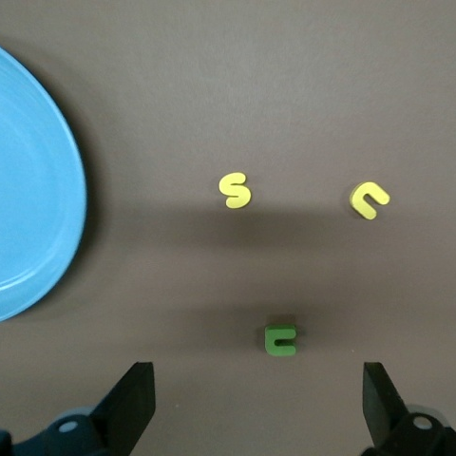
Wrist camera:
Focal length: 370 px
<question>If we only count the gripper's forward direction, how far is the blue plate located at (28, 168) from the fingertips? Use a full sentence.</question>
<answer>Along the gripper's pointing direction, the blue plate located at (28, 168) lies ahead of the fingertips by 3.5 in.</answer>
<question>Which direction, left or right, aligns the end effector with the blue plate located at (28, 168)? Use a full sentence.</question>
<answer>The blue plate located at (28, 168) lies to the gripper's left.</answer>
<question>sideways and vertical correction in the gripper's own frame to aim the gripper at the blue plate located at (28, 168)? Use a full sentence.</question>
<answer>In the gripper's frame, pointing the fingers straight at the blue plate located at (28, 168) calls for a shift of 6.3 in left and 3.8 in up.</answer>
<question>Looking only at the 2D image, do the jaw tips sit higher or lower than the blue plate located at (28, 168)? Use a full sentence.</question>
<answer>In the 2D image, the jaw tips appear lower than the blue plate located at (28, 168).</answer>
